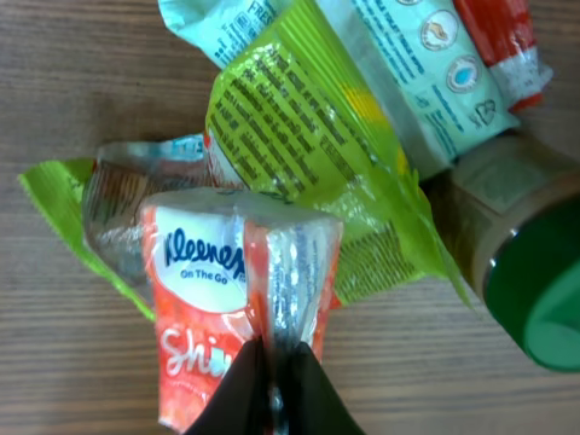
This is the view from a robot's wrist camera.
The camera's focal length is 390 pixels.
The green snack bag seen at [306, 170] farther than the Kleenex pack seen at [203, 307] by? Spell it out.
two centimetres
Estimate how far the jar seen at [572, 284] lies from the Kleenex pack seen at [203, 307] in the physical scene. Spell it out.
eleven centimetres
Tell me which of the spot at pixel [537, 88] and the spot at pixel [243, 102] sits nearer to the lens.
the spot at pixel [243, 102]
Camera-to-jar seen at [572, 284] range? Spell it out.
twelve centimetres
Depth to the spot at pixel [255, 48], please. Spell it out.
eleven centimetres
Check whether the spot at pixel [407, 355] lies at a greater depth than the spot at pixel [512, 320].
yes
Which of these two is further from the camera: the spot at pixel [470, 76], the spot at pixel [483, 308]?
the spot at pixel [483, 308]
